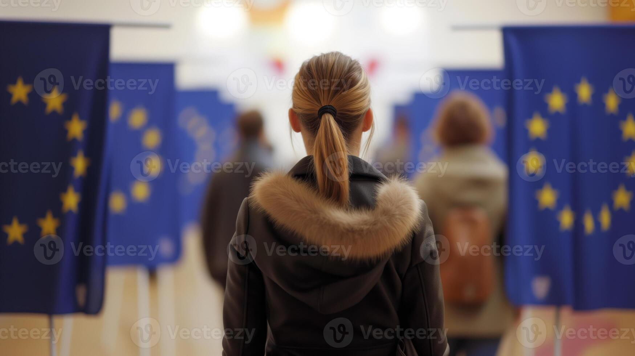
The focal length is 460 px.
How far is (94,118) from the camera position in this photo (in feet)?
6.00

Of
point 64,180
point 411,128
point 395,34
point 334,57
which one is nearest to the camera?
point 334,57

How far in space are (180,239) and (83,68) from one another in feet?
3.91

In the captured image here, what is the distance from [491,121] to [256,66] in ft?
10.6

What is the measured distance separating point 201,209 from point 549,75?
6.13 feet

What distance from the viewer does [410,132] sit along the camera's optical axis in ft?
10.4

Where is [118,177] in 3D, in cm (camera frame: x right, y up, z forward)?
(-107, 0, 247)

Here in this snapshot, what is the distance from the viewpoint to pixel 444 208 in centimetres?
196

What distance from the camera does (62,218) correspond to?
1.79 meters

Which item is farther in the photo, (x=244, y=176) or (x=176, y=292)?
(x=176, y=292)

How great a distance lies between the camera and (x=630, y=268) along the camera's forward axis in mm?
1887

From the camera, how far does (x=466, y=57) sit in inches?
204

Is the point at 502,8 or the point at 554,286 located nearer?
the point at 554,286

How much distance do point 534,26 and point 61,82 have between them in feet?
6.20

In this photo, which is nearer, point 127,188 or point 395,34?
point 127,188

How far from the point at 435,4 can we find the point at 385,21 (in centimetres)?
59

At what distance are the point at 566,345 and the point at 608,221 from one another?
1.50 meters

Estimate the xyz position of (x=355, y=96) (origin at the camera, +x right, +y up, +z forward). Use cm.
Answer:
(9, 19, 106)

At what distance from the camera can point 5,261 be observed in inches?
70.7

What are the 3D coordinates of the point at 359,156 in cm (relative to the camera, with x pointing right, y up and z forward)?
(10, 5, 114)

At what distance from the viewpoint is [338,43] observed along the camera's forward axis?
5.35m

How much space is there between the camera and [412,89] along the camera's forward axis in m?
5.09

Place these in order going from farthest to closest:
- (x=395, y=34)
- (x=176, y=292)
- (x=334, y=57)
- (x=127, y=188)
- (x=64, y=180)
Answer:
(x=395, y=34) → (x=176, y=292) → (x=127, y=188) → (x=64, y=180) → (x=334, y=57)
